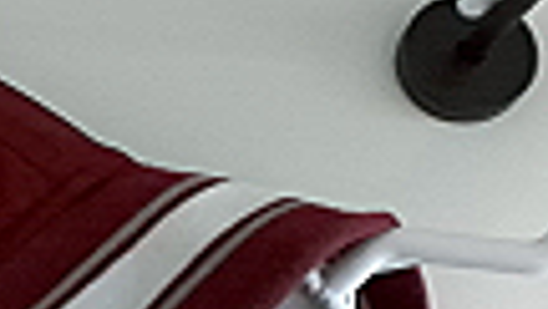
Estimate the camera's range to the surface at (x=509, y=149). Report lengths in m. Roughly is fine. 0.22 m
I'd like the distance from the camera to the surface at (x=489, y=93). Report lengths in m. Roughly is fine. 0.22 m
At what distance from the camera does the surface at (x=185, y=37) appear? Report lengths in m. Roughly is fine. 0.22 m
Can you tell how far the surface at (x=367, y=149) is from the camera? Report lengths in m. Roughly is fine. 0.21 m
